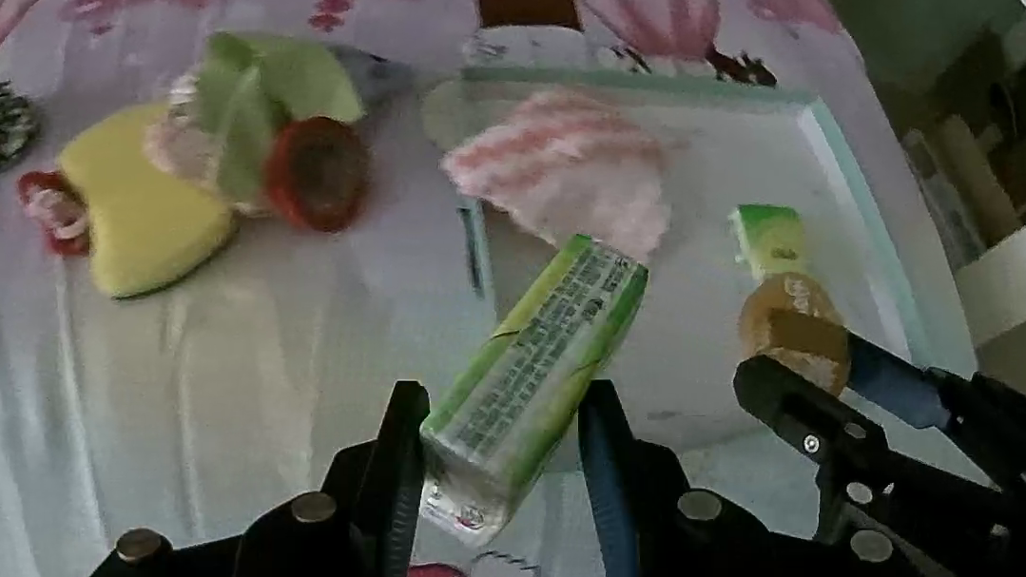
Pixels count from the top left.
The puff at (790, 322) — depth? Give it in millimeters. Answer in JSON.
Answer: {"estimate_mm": 174}
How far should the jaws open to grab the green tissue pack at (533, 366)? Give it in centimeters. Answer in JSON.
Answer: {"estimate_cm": 2.2}
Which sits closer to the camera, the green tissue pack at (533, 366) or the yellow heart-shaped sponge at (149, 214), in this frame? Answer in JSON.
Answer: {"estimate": "green tissue pack"}
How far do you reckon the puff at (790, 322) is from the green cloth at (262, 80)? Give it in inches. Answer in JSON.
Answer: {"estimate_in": 10.4}
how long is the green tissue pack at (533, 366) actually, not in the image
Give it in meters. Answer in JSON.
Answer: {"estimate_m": 0.073}
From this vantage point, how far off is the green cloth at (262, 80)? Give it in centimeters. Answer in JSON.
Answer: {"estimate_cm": 27.7}
